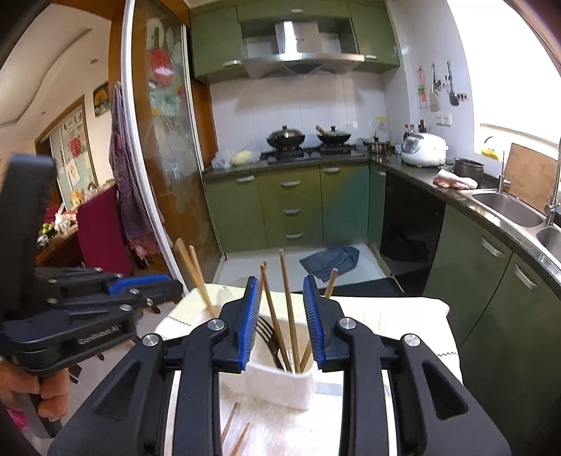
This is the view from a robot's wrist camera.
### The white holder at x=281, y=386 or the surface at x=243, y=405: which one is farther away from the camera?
The surface at x=243, y=405.

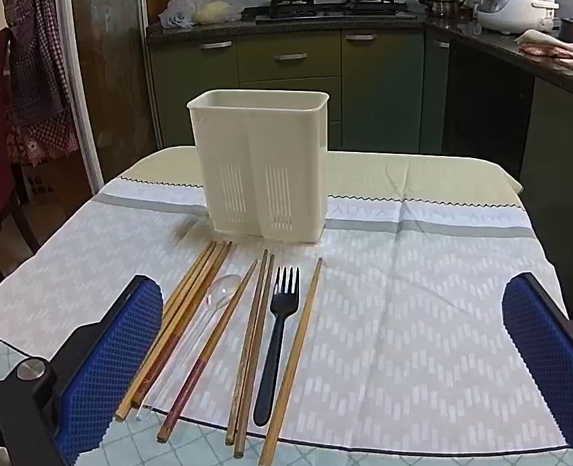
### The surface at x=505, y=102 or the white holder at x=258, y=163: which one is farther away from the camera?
The surface at x=505, y=102.

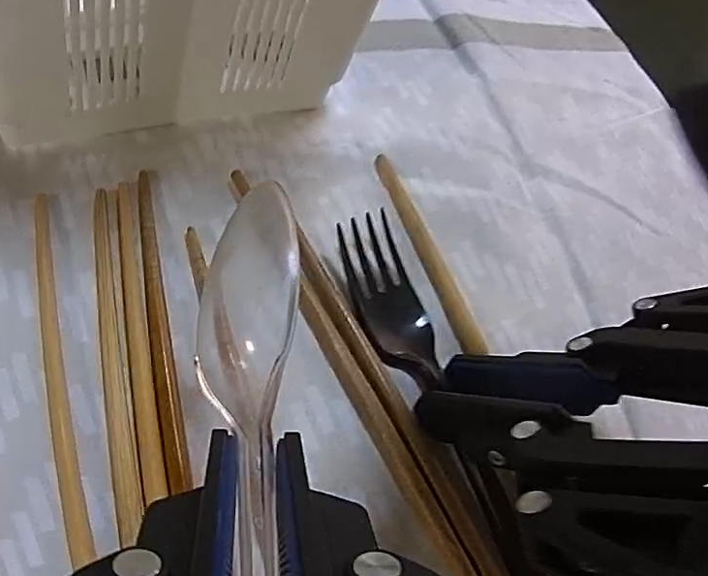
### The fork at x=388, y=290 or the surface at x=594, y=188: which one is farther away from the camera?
The surface at x=594, y=188.

